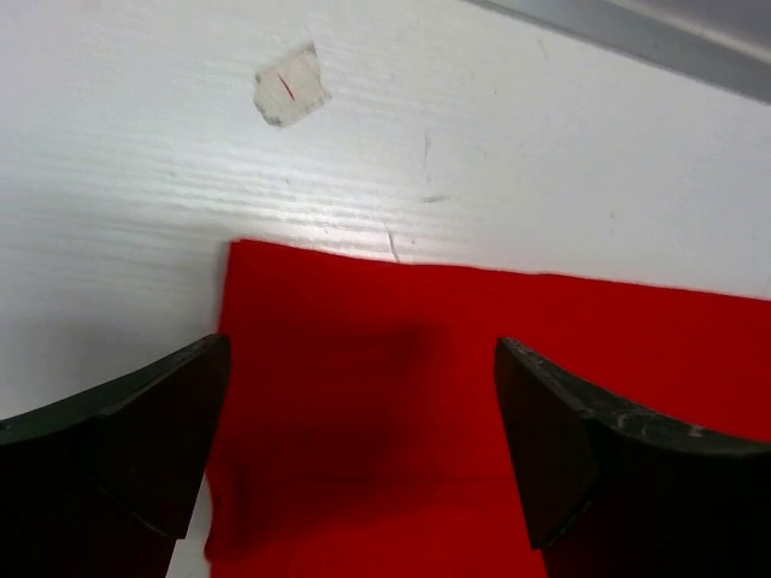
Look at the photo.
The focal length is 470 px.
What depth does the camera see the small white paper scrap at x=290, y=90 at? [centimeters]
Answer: 17.5
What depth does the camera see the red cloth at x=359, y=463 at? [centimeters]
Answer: 18.8
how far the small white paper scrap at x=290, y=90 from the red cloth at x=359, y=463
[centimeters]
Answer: 14.6
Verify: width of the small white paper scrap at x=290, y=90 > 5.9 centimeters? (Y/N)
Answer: N
